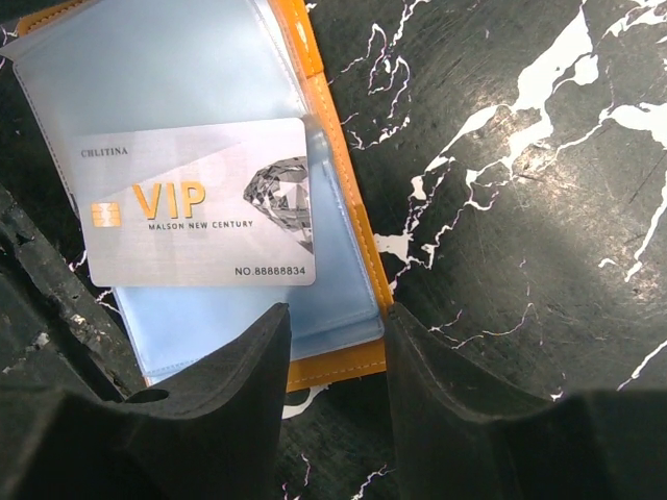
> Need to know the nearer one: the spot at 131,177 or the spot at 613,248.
spot at 613,248
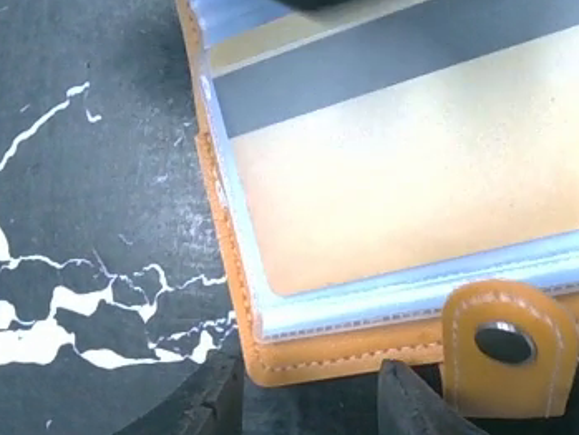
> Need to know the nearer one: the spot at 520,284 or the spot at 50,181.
spot at 520,284
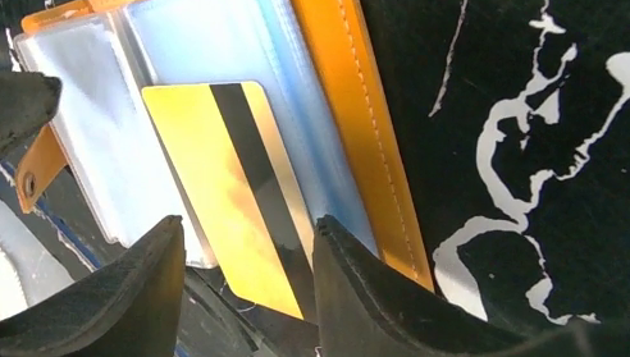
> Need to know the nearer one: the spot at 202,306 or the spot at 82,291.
spot at 82,291
